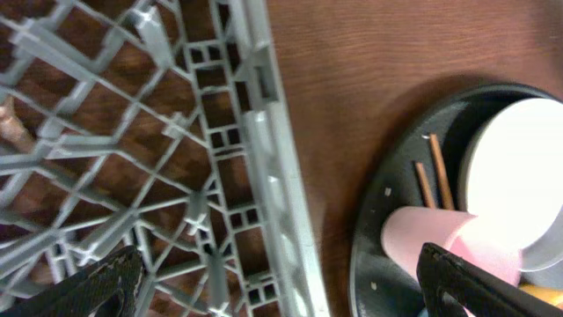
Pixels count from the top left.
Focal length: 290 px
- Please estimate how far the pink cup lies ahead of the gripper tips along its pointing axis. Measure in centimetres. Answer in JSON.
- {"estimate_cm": 9.9}
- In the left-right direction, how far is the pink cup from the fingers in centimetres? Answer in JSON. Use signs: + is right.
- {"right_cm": 14.5}
